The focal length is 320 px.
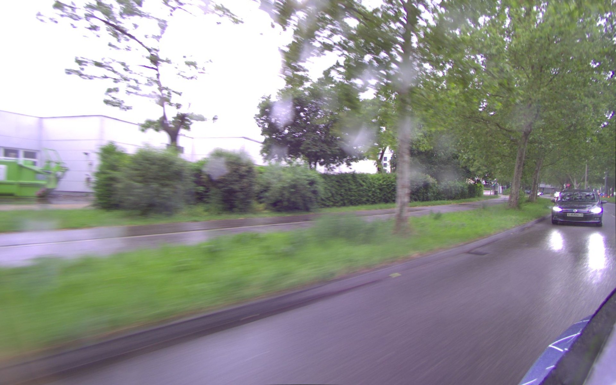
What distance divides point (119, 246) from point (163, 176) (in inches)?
191

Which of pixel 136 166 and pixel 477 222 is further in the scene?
pixel 477 222

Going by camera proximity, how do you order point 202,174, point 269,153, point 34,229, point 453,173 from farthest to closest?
1. point 453,173
2. point 269,153
3. point 202,174
4. point 34,229

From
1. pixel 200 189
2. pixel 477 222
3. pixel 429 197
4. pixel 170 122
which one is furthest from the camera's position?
pixel 429 197

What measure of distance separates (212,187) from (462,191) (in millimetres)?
41949

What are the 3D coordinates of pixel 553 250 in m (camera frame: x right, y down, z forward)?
(6.33, 1.50, 8.08)

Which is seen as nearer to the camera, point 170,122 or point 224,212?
point 224,212

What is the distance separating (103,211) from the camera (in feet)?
41.5

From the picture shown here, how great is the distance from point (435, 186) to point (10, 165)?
1410 inches

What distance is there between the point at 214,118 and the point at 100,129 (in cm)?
1170

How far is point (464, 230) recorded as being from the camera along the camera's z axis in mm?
10305

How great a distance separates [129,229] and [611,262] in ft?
39.5

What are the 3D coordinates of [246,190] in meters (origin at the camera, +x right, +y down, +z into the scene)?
(-2.50, 0.06, 13.81)

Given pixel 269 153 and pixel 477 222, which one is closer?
pixel 477 222

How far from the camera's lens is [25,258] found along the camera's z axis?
5.76 metres

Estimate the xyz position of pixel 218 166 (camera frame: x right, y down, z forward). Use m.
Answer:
(-3.57, -0.90, 13.37)

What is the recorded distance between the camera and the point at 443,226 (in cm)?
1132

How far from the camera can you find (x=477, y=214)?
55.1 ft

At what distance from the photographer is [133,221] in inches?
424

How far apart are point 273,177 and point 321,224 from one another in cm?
791

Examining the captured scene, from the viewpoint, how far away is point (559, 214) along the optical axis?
14768 mm

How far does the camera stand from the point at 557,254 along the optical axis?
7608 mm

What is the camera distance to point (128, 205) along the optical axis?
1154 cm
